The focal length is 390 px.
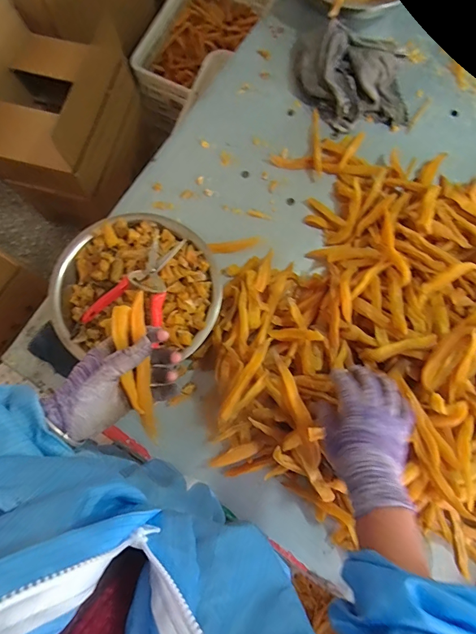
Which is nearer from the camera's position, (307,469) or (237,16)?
(307,469)

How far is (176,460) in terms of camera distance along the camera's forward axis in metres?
0.623

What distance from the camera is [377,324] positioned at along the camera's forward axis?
0.607 metres

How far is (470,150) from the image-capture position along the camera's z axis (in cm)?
74.3

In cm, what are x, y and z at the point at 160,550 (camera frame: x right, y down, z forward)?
(-5.1, 15.4, 25.7)

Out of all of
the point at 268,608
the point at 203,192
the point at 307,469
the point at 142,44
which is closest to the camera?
the point at 268,608

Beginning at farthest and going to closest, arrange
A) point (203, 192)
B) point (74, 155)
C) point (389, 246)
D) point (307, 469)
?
point (74, 155)
point (203, 192)
point (389, 246)
point (307, 469)

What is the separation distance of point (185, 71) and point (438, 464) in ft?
5.077

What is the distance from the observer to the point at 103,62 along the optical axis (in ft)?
3.589

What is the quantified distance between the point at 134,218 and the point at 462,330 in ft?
1.761

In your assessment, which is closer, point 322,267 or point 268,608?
point 268,608

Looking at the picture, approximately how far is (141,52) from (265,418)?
55.67 inches

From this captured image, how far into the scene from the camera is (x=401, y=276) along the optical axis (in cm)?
61.4

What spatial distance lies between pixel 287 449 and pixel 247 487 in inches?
4.42

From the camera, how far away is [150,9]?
5.200ft

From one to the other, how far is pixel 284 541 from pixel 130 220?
575 mm

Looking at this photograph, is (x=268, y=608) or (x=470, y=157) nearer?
(x=268, y=608)

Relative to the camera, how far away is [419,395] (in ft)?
1.909

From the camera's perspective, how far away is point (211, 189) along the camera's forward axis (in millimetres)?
730

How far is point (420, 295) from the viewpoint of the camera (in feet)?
2.002

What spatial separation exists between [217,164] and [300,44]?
1.024 feet

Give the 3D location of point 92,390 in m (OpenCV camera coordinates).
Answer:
(-0.155, 0.078, 0.414)

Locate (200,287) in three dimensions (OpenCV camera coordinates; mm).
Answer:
(-58, -47, 615)
